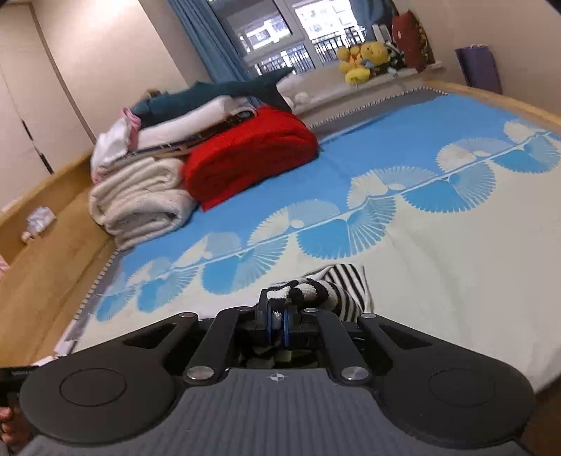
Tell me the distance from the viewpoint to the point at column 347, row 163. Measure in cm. It's 86.2 cm away.
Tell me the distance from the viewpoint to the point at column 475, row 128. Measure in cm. It's 64.6 cm away.
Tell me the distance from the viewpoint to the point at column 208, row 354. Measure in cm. It's 6.5 cm away.
